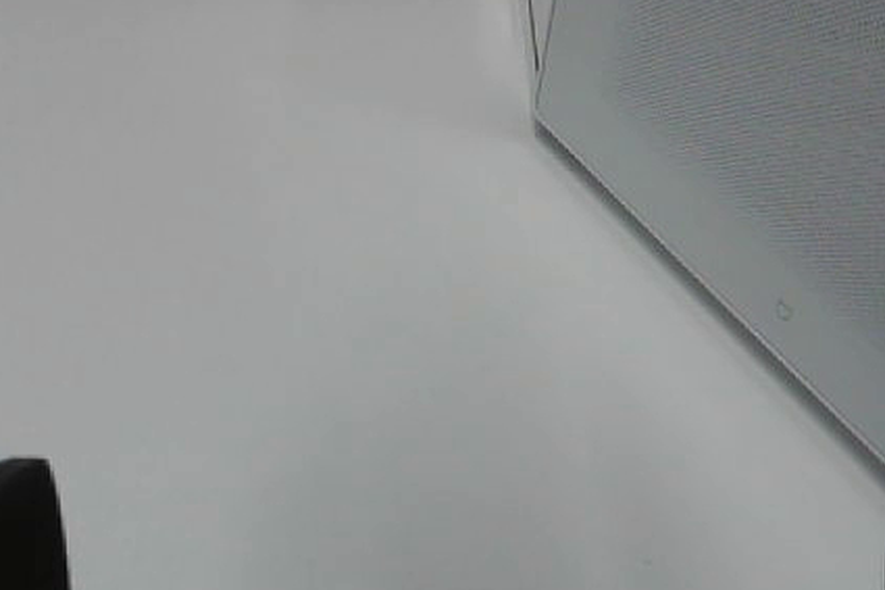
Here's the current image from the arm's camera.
Tell me how to nudge the arm so it's aiming right at the microwave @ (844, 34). A rough figure will do. Use a full sentence.
The alignment correction needed for the microwave in the end effector's frame is 5 inches to the right and 1 inch up.
how far do the fingers have to go forward to get to the microwave
A rough figure will do. Use a full sentence.
To be level with the microwave, the gripper must still advance 10 inches.
